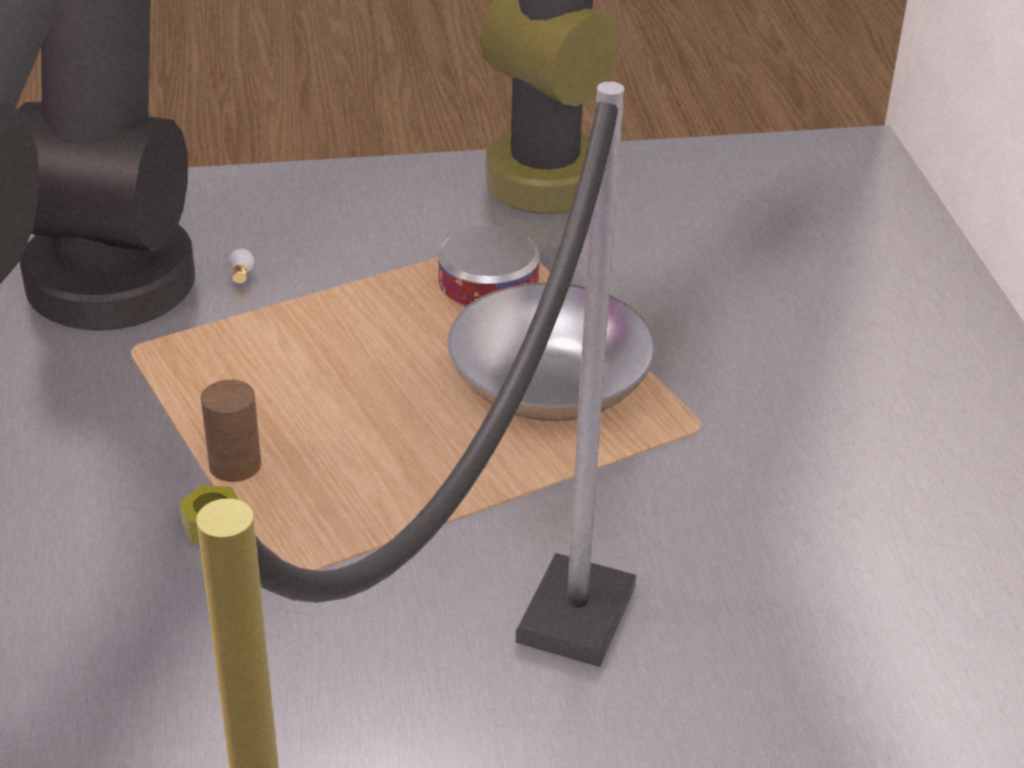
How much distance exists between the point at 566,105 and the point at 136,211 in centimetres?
39.9

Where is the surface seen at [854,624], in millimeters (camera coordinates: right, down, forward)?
(229, 161, 1099)

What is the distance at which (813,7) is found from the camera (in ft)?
13.059

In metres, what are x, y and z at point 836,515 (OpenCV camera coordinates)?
(0.234, 0.095, 1.183)

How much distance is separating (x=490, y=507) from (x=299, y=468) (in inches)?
5.73

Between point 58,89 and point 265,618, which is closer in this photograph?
point 265,618

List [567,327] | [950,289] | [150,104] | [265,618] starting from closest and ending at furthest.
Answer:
[265,618], [567,327], [950,289], [150,104]

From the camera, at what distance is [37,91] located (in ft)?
11.697

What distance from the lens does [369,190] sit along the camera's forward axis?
4.989 ft

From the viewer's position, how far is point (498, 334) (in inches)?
51.79

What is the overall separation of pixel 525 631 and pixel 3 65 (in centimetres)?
47.9

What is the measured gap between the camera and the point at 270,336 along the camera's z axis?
4.382 ft

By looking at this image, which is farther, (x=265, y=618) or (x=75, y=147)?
(x=75, y=147)

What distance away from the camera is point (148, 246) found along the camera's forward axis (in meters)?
1.309

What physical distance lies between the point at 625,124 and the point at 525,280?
2.206m

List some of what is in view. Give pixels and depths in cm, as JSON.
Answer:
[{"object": "bulb", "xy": [240, 264], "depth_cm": 139.1}, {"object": "bowl", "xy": [557, 375], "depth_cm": 129.6}]

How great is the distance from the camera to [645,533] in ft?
3.820

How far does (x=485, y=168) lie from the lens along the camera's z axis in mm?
1556
